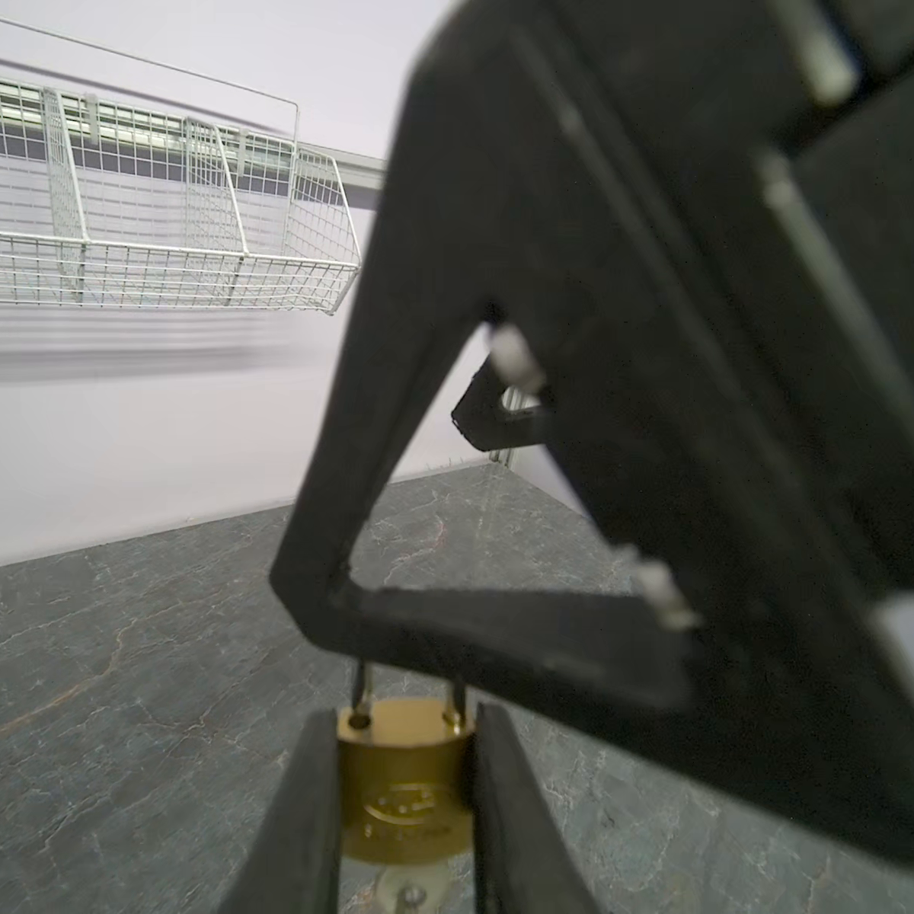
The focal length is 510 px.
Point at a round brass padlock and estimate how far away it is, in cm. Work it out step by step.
Position in the image: (404, 756)
Opposite edges: (405, 698), (405, 864)
Span in pixels = 864 − 698 = 166 px
Real span ≈ 2.5 cm
Distance from the camera = focal length × real span ÷ span in pixels = 510 × 2.5 ÷ 166 = 7.7 cm
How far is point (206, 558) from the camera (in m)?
0.556
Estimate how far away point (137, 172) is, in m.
0.475
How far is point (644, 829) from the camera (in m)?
0.367
